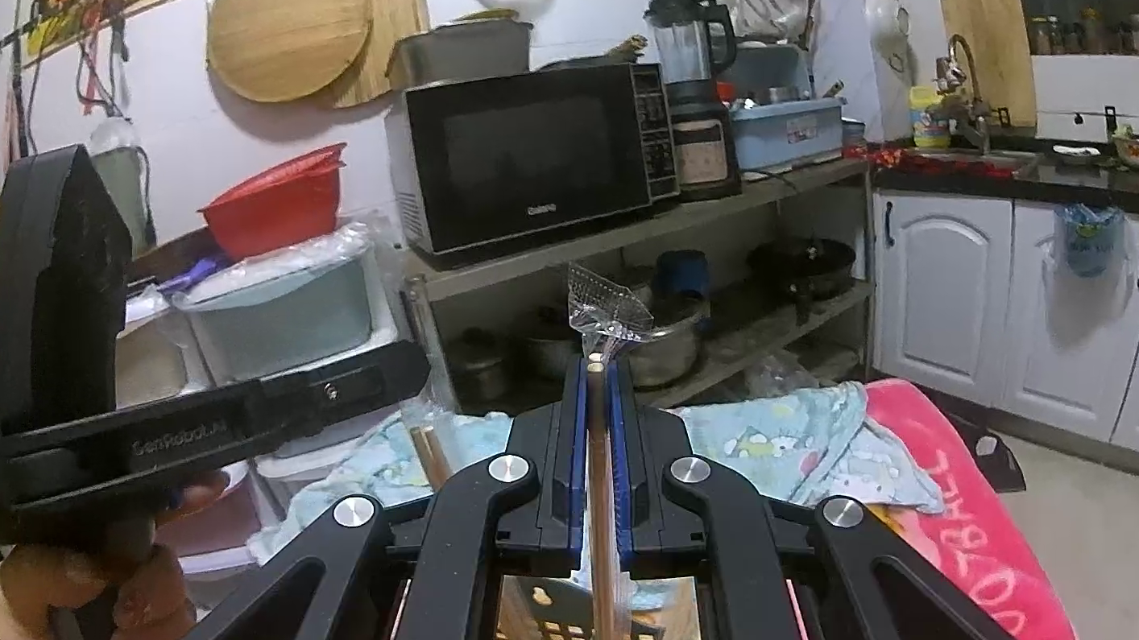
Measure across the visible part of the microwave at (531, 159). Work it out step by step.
Actual size ≈ 25.8 cm
Opposite edges: (521, 74), (541, 234)
Size in pixels = √((541 - 521)² + (234 - 74)²) = 161 px
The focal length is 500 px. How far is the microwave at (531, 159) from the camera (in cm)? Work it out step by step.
Depth = focal length × actual size / size in pixels = 500 × 25.8 / 161 = 80.1 cm
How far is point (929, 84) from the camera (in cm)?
141.7
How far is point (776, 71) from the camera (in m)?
1.246
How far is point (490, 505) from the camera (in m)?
0.069
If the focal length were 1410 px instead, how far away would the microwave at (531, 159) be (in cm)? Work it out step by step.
Depth = focal length × actual size / size in pixels = 1410 × 25.8 / 161 = 226.0 cm
